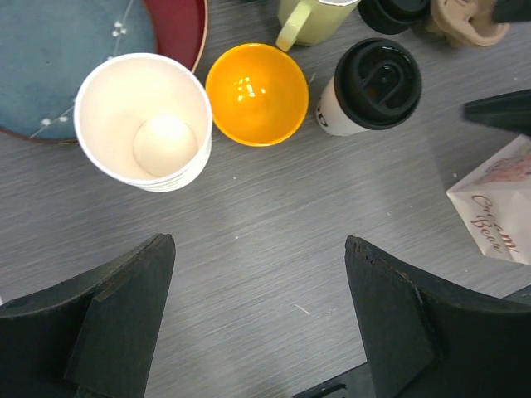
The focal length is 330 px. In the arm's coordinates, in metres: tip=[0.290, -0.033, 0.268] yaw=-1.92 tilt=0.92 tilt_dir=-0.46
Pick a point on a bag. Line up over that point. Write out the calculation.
Bag: at (491, 199)
Going straight down, the gripper lands at: (230, 223)
Offset right in the image ~ 0.304 m
Offset up in the image ~ 0.028 m
Image right, in the arm's axes = (cos(yaw), sin(yaw)) = (cos(-1.92), sin(-1.92)) = (-0.342, -0.940)
Image up, in the arm's axes = (-sin(yaw), cos(yaw)) = (0.940, -0.342)
Move = offset right * image right + offset up * image up = 0.304 * (-0.342, -0.940) + 0.028 * (0.940, -0.342) = (-0.078, -0.295) m
New position = tip + move = (0.290, -0.033) + (-0.078, -0.295) = (0.212, -0.328) m
Distance to move = sqrt((-0.078)**2 + (-0.295)**2) = 0.305 m
Lined up already (within 0.02 m)? 0.305 >= 0.02, so no
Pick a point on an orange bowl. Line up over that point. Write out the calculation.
Orange bowl: at (257, 86)
Going straight down, the gripper lands at: (230, 223)
Offset right in the image ~ 0.029 m
Offset up in the image ~ 0.161 m
Image right, in the arm's axes = (cos(yaw), sin(yaw)) = (cos(-1.92), sin(-1.92)) = (-0.342, -0.940)
Image up, in the arm's axes = (-sin(yaw), cos(yaw)) = (0.940, -0.342)
Move = offset right * image right + offset up * image up = 0.029 * (-0.342, -0.940) + 0.161 * (0.940, -0.342) = (0.141, -0.082) m
New position = tip + move = (0.290, -0.033) + (0.141, -0.082) = (0.431, -0.115) m
Distance to move = sqrt(0.141**2 + (-0.082)**2) = 0.163 m
Lined up already (within 0.02 m)? 0.163 >= 0.02, so no
